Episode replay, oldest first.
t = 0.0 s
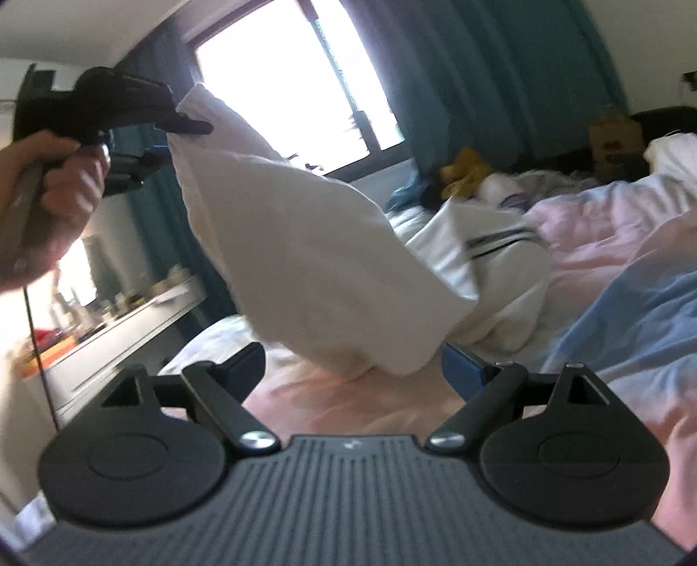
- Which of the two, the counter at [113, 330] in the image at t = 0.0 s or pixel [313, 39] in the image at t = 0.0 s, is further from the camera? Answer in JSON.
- {"result": "pixel [313, 39] in the image at t = 0.0 s"}
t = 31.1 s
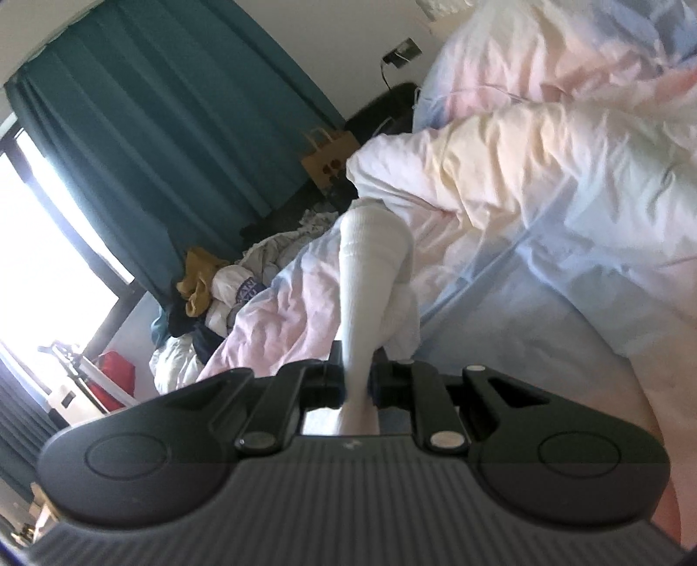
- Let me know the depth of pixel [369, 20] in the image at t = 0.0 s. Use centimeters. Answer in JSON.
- {"result_cm": 129}
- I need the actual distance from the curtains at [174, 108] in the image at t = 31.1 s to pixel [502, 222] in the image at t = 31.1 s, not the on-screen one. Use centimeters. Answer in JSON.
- {"result_cm": 164}
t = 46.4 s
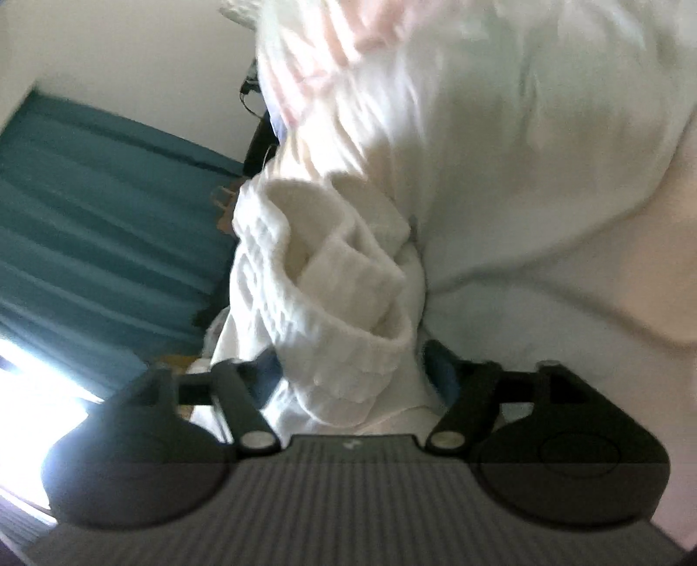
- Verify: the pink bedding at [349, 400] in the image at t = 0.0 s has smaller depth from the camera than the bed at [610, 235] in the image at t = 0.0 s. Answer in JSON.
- {"result": true}
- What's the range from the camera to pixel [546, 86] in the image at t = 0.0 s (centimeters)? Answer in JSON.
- {"result_cm": 128}
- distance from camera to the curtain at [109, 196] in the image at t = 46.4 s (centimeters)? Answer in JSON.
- {"result_cm": 132}
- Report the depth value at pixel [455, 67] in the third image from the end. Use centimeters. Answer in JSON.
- {"result_cm": 134}
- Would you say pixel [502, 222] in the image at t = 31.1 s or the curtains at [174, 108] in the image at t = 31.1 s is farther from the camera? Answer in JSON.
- {"result": "curtains at [174, 108] in the image at t = 31.1 s"}
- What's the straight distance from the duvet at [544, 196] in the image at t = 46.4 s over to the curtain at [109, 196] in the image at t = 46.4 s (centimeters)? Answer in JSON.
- {"result_cm": 186}
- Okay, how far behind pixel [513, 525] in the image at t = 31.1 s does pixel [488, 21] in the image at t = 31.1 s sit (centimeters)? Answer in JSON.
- {"result_cm": 37}
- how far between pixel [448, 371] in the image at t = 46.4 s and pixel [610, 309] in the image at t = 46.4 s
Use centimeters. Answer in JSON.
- {"result_cm": 8}
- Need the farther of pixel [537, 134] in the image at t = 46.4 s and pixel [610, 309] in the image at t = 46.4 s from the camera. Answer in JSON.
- {"result": "pixel [537, 134] in the image at t = 46.4 s"}
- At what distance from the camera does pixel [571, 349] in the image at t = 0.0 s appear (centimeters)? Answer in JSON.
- {"result_cm": 26}
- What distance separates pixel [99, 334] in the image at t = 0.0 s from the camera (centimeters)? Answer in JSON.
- {"result_cm": 109}
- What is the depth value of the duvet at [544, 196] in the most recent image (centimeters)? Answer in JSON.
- {"result_cm": 13}
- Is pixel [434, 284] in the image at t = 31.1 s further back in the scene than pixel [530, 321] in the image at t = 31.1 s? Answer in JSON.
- {"result": true}
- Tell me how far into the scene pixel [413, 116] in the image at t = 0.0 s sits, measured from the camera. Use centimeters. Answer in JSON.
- {"result_cm": 139}
